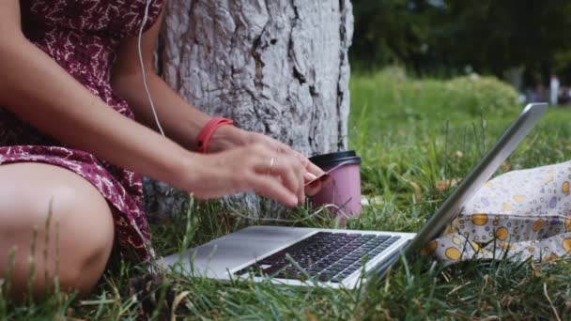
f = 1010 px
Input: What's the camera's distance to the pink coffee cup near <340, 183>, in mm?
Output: Roughly 1463mm.
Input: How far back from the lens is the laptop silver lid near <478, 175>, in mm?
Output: The laptop silver lid near <478, 175> sits about 1006mm away.
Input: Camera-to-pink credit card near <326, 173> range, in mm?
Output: Depth: 1240mm.
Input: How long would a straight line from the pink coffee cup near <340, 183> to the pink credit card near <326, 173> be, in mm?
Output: About 226mm apart.
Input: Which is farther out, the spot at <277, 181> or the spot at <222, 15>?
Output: That would be the spot at <222, 15>.
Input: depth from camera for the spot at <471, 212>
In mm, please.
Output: The depth is 1179mm.
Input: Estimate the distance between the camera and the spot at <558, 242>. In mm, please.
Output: 1157mm.
